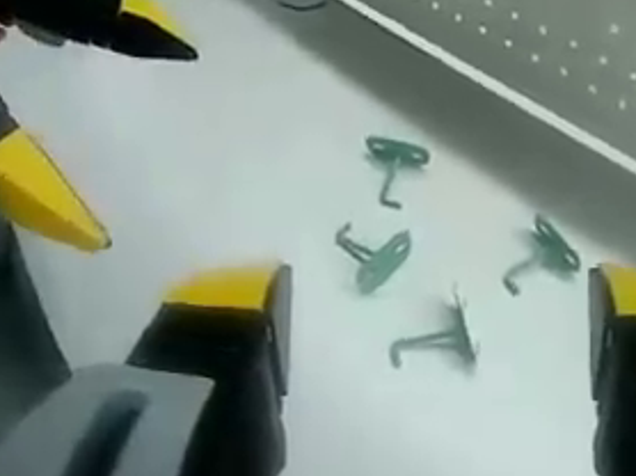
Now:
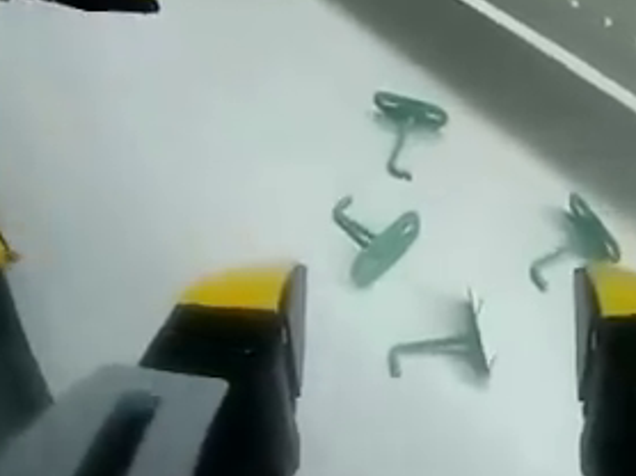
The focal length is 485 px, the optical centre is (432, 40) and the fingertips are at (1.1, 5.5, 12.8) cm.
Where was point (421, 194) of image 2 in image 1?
[411, 220]
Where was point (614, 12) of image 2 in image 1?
[568, 63]
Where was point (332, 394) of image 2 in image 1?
[342, 385]
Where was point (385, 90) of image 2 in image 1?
[375, 134]
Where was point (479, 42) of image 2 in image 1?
[453, 94]
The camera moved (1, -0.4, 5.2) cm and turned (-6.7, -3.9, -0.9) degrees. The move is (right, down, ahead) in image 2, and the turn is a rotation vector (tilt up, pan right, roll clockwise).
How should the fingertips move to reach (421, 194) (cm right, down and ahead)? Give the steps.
Same point in image 1: (411, 220)
Lens distortion: too large to triangulate
Depth by eye ~ 24.7 cm
Right of the camera ~ -0.5 cm
Down from the camera ~ 8.2 cm
Offset = (right, down, depth) - fingertips = (-0.5, 8.2, 24.7) - (1.1, 5.5, 12.8) = (-1.6, 2.7, 11.9) cm
Between the fingers? no
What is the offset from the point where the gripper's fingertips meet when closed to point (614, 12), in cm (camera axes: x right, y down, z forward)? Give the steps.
Same point in image 1: (568, 63)
Lens distortion: small
With the camera's turn undone = (568, 63) rotated by (6.7, 3.9, 0.9) degrees = (605, 9)
Disparity in x = 605 - 614 = -9 px, too small to triangulate
Depth by eye ~ 29.5 cm
Right of the camera ~ 11.6 cm
Down from the camera ~ -1.8 cm
Offset = (right, down, depth) - fingertips = (11.6, -1.8, 29.5) - (1.1, 5.5, 12.8) = (10.5, -7.3, 16.7) cm
Between the fingers? no
